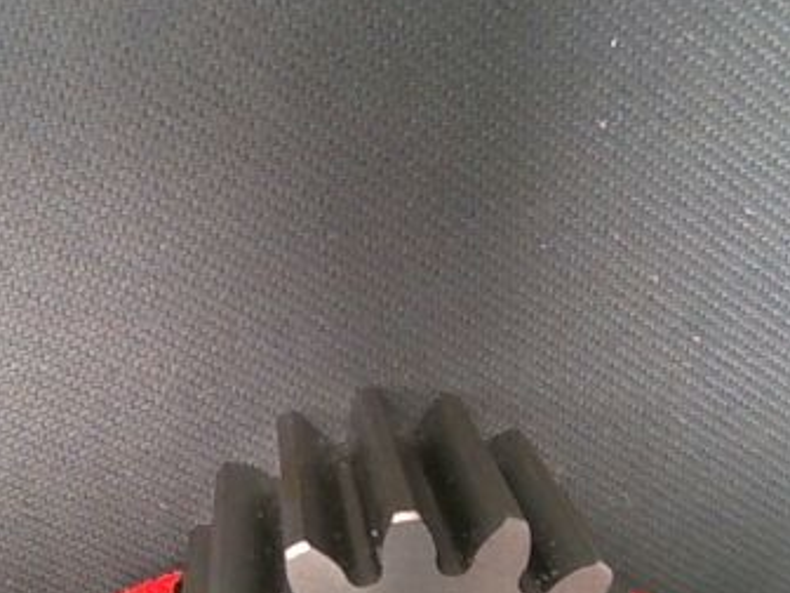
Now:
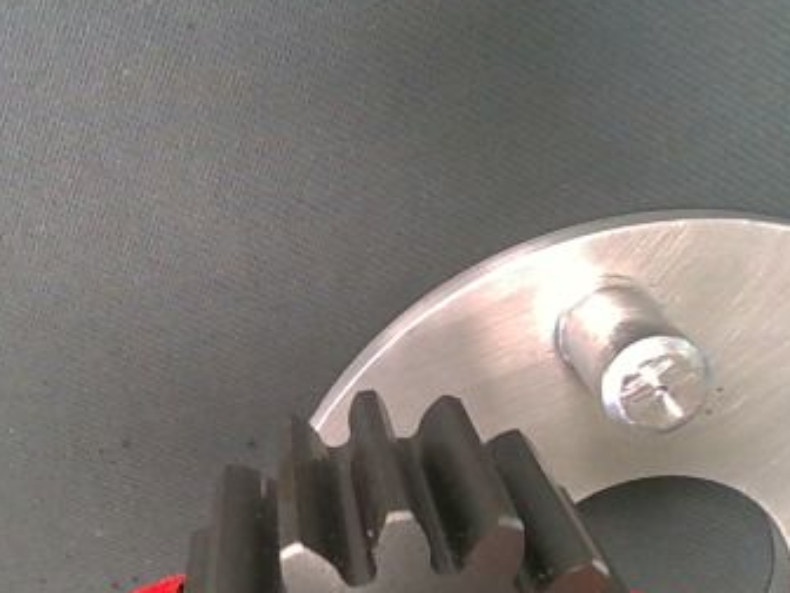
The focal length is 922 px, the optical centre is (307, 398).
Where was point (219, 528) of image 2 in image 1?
on the gripper
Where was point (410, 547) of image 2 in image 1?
moved
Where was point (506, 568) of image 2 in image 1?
on the gripper
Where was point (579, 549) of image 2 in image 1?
on the gripper
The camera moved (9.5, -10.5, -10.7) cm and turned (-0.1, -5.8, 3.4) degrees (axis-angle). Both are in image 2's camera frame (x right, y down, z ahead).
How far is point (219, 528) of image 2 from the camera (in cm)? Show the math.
Match in image 1: it moves with the camera, so can't triangulate
Depth by eye ≈ 8.1 cm
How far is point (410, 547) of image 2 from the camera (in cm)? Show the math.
Match in image 1: it moved, so can't triangulate
Depth by eye ≈ 7.0 cm
